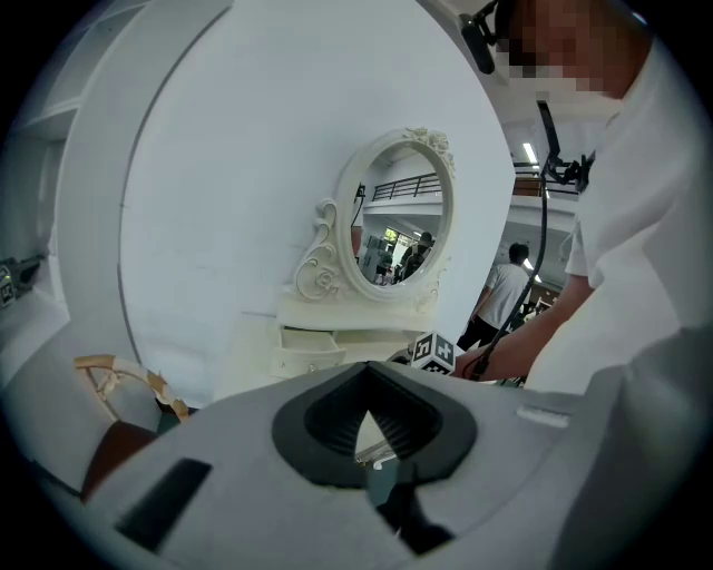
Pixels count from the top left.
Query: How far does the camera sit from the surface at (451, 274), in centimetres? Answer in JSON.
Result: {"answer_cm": 92.0}
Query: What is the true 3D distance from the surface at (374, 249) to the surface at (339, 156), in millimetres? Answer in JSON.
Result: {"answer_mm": 372}
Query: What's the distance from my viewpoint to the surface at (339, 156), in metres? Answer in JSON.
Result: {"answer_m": 0.484}
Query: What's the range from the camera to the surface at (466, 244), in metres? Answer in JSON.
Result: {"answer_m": 0.901}
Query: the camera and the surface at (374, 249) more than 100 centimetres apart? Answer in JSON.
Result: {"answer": false}
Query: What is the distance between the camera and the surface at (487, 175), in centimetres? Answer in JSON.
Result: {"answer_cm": 81.6}
